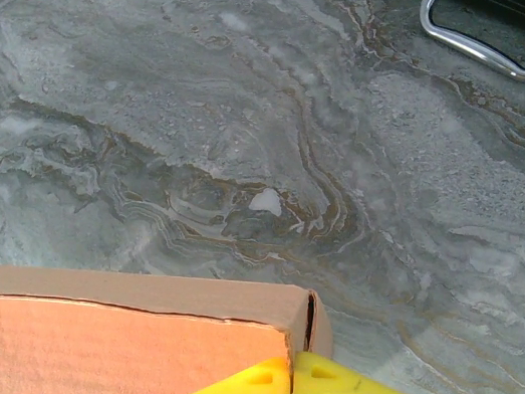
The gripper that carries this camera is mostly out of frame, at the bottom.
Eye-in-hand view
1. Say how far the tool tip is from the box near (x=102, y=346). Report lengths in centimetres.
I estimate 4.9 cm.
